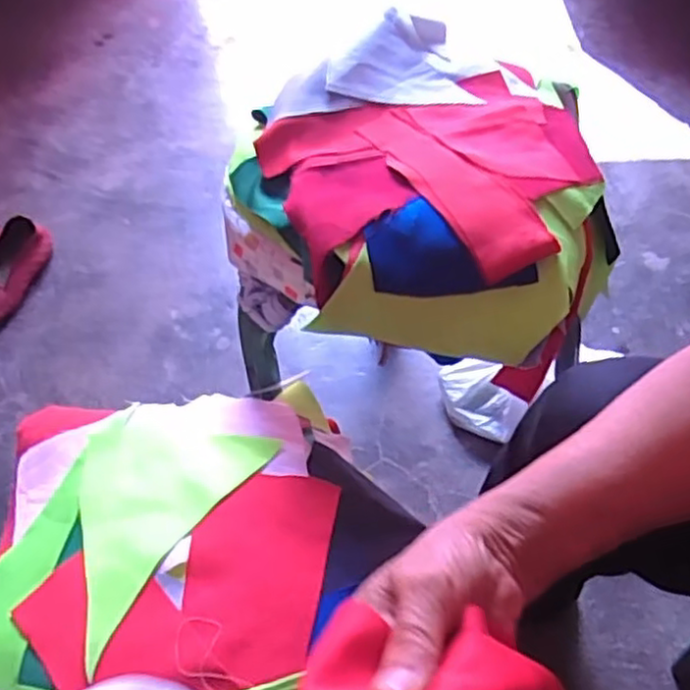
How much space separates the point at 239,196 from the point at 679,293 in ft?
2.444

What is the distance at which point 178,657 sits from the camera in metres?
0.416

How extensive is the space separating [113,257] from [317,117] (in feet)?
2.154

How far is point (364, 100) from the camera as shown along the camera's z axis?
60.9 cm

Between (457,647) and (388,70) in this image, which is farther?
(388,70)

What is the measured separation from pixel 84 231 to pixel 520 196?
0.895 meters

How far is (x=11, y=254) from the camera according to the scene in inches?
44.26

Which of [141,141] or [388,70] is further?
[141,141]

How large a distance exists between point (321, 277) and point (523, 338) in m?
0.148

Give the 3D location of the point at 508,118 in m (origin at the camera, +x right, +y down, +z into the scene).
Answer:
(0.139, -0.189, 0.597)

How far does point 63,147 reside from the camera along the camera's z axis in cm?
136.7

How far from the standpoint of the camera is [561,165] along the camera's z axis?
568 millimetres

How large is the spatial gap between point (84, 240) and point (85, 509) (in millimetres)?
795

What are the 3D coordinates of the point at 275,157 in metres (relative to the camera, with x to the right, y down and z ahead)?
(-0.051, -0.144, 0.566)

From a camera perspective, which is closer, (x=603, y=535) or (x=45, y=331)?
(x=603, y=535)

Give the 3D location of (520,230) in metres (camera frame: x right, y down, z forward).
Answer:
(0.127, -0.081, 0.504)

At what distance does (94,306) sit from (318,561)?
74.6 centimetres

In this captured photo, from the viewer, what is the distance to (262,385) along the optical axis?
64.4cm

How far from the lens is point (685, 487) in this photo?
340 mm

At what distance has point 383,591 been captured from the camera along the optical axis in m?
0.306

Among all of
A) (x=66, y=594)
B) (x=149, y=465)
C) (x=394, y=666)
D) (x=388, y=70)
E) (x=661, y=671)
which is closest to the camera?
(x=394, y=666)

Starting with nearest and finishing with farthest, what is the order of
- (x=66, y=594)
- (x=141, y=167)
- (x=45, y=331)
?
1. (x=66, y=594)
2. (x=45, y=331)
3. (x=141, y=167)

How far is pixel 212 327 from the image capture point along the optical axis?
1061 mm
